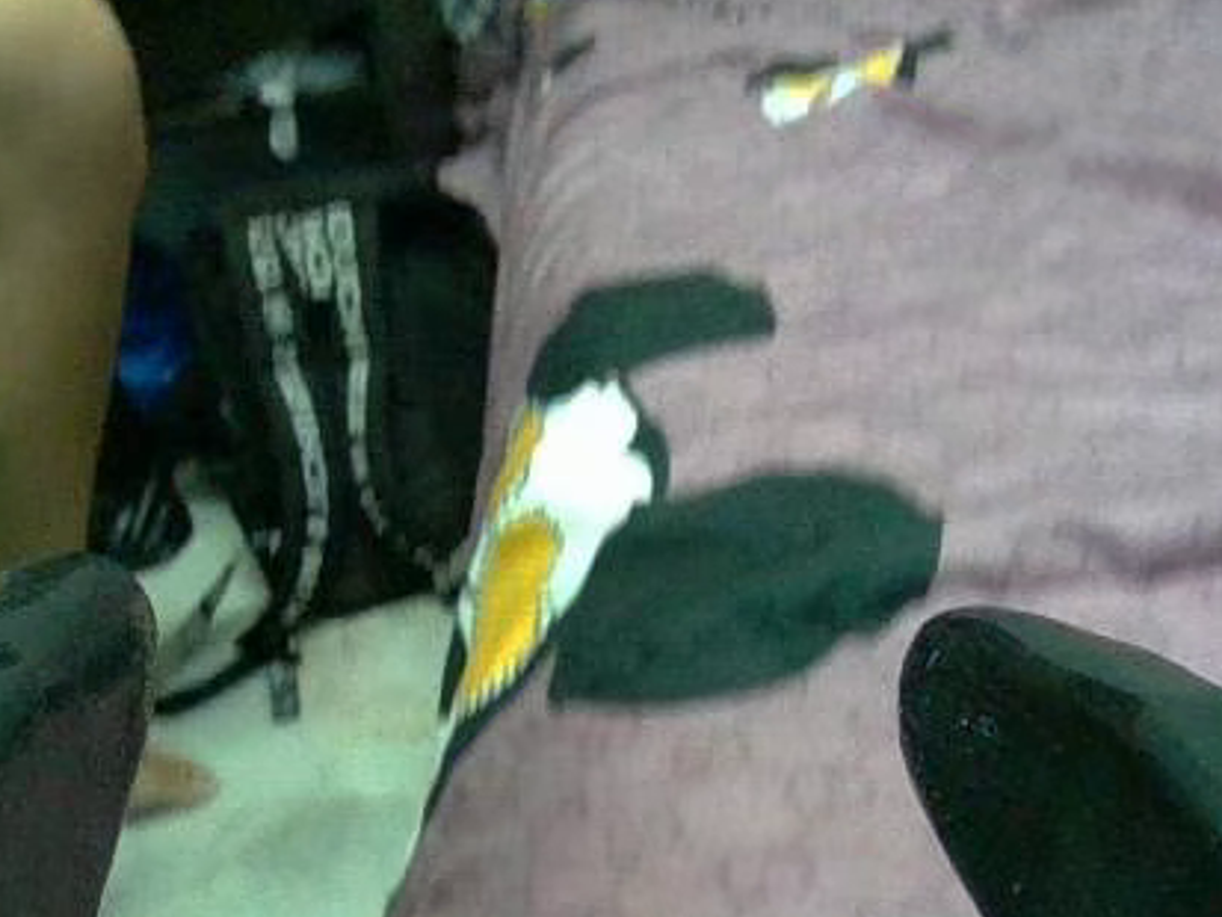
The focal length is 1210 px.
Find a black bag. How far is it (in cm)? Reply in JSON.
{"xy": [344, 288], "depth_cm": 97.3}
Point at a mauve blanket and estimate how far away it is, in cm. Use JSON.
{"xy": [1075, 267], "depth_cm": 39.4}
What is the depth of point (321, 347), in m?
0.979
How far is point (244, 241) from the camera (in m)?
0.970
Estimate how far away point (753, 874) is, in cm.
20.4
